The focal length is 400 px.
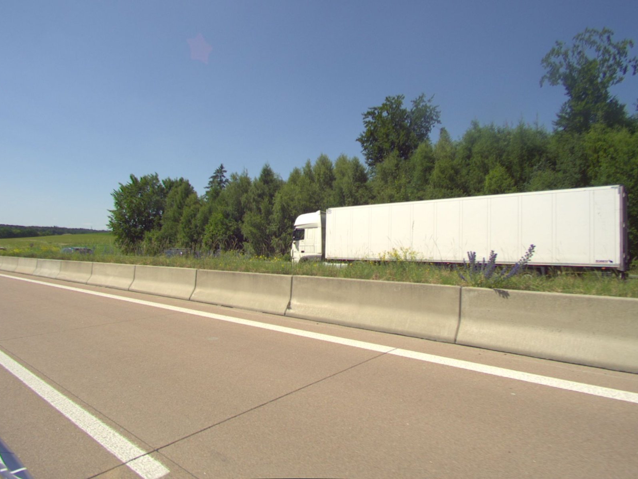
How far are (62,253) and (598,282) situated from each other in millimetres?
23576

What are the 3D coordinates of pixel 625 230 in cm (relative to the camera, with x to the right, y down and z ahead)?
(1078, -29, 1452)

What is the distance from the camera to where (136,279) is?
12.5 m

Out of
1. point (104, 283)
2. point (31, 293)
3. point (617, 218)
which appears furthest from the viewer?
point (617, 218)

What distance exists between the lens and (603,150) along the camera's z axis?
32.5m

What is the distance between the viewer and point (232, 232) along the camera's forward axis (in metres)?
59.8

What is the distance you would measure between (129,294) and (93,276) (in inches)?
151

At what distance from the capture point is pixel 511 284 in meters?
5.92

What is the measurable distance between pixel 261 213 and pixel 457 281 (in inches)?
1951

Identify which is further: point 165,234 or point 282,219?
point 165,234

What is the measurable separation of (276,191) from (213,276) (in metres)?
48.8

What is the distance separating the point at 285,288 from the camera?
27.5 ft

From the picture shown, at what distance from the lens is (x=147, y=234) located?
76287mm

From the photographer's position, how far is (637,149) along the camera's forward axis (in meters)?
29.4

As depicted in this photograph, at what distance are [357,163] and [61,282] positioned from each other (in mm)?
34547

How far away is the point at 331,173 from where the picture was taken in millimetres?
55190

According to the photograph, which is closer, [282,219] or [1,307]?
[1,307]

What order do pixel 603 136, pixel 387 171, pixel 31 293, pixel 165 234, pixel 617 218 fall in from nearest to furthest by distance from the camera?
pixel 31 293 < pixel 617 218 < pixel 603 136 < pixel 387 171 < pixel 165 234

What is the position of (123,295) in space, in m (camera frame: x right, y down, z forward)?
(-5.89, 1.63, 11.72)

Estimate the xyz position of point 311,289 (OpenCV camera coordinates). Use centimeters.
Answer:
(-15, 96, 792)

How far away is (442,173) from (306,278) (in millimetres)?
34863

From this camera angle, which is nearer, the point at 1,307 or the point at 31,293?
the point at 1,307

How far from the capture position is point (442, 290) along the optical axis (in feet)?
20.6
